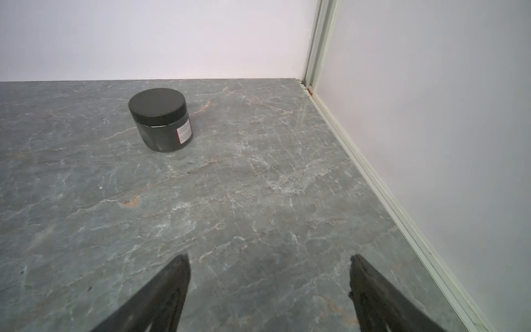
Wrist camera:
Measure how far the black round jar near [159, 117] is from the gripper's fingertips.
roughly 21.9 cm
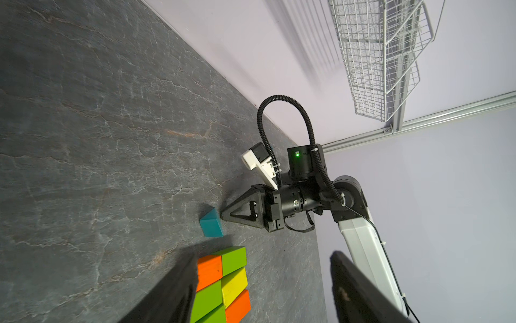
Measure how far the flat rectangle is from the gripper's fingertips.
roughly 22.5 cm
